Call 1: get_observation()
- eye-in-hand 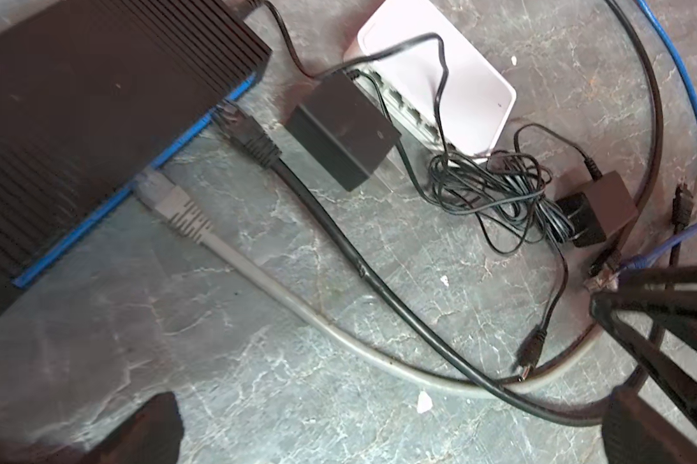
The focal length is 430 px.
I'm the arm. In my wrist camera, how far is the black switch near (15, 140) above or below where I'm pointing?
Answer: up by 0.030 m
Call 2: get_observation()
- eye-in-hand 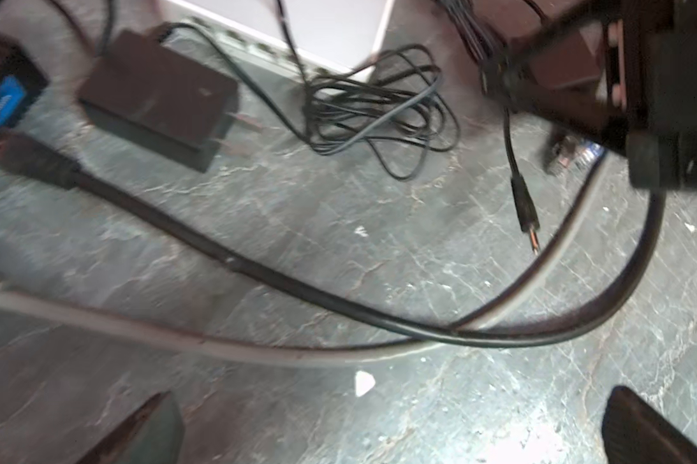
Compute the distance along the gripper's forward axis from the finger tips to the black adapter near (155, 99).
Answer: about 0.101 m
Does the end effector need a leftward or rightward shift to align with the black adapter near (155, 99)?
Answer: left
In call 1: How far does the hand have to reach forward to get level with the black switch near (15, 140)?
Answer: about 0.076 m
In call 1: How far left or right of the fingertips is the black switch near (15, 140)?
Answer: left by 0.127 m
